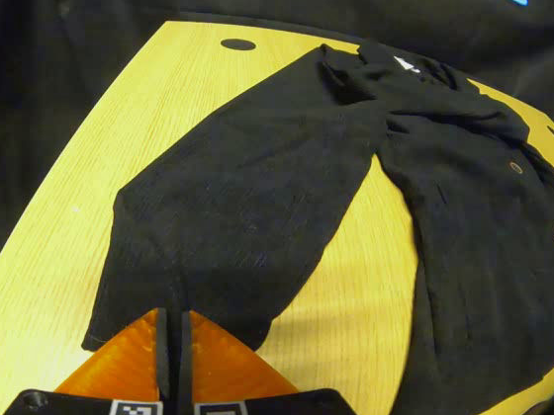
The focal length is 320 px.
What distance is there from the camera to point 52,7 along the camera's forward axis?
40.6 centimetres

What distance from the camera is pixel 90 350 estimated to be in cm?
11.5

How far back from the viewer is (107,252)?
5.92 inches

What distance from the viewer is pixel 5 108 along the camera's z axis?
35.1 cm

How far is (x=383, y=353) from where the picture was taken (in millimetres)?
154

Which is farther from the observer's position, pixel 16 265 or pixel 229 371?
pixel 16 265

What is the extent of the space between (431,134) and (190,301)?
0.270m

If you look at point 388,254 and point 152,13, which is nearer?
point 388,254

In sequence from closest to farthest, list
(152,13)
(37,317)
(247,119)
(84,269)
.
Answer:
(37,317)
(84,269)
(247,119)
(152,13)

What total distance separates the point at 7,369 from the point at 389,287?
21.8cm

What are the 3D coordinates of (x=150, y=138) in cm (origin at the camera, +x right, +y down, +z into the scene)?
(-9.7, -6.1, 22.5)

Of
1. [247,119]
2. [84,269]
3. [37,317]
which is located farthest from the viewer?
[247,119]

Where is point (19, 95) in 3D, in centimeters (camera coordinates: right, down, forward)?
(-44.8, -23.1, 38.5)

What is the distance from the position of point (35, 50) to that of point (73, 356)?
0.641 metres

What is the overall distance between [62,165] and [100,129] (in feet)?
0.175

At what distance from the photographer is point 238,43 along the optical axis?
40.3 cm

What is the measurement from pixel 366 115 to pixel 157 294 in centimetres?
25.5

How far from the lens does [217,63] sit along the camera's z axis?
340mm

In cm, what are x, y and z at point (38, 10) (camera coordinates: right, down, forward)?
(-44.2, -46.0, 36.8)

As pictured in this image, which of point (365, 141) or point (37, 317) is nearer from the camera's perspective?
point (37, 317)

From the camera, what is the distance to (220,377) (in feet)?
0.292

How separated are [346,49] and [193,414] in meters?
0.574

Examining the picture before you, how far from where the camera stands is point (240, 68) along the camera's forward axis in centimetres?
34.0
